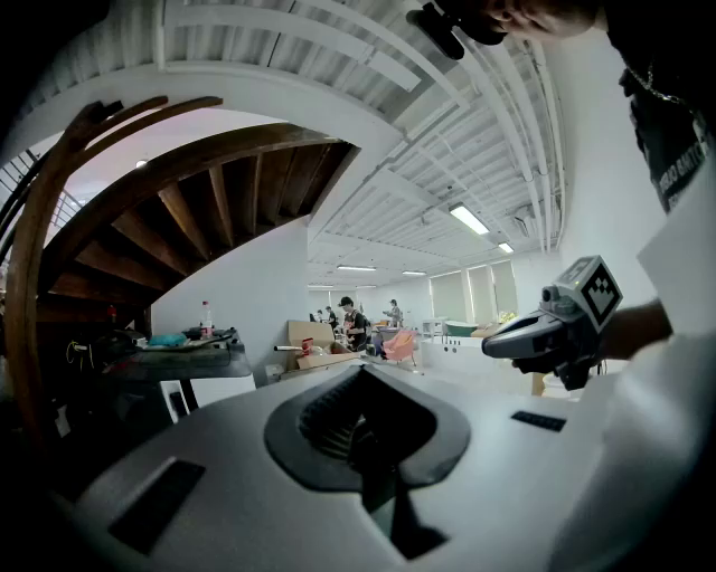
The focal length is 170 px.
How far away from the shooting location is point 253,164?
2.601 feet

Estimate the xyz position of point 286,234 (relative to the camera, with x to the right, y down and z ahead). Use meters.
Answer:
(-0.906, -0.655, 2.009)

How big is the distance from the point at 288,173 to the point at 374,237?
2.465 metres

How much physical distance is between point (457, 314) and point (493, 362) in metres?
3.415

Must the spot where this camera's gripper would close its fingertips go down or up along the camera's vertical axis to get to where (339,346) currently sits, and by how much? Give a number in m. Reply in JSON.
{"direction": "down", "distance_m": 0.664}

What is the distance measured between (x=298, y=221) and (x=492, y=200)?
2.868 meters

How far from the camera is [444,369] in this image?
3305 millimetres

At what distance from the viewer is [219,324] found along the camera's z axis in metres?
1.454

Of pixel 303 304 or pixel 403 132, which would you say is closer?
pixel 403 132

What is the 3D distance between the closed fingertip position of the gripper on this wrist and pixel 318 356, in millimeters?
1403

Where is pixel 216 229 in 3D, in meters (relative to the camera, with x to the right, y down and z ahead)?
(-1.189, -0.469, 1.135)

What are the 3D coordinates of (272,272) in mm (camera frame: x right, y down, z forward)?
(-1012, -156, 1866)

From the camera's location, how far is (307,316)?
6.867 ft

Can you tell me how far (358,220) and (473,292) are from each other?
541.7cm

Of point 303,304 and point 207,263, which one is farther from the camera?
point 303,304

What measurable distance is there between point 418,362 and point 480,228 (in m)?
3.359

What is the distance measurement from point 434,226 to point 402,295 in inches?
173.27

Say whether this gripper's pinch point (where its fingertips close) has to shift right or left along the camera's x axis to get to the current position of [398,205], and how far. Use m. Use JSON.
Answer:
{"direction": "right", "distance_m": 0.589}

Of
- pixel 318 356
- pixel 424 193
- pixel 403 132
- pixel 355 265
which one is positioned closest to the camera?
pixel 403 132

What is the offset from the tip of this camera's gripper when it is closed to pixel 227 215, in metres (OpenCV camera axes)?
(-1.091, -0.639, 1.028)

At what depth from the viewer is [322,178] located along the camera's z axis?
5.125 ft

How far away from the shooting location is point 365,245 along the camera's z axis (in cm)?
370.3

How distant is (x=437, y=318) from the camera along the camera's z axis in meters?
6.255

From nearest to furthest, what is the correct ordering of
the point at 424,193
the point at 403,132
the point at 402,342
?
the point at 403,132, the point at 424,193, the point at 402,342

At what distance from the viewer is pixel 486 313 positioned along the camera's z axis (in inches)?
206.79

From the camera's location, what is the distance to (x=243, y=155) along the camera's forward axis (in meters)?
0.631

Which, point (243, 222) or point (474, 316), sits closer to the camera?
point (243, 222)
